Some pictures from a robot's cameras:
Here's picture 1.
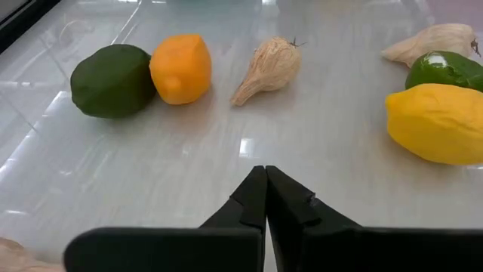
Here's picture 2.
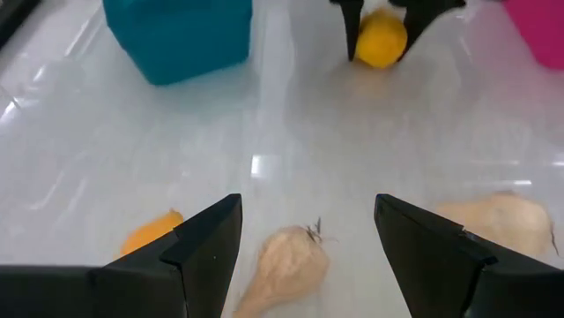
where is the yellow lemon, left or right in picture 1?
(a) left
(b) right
b
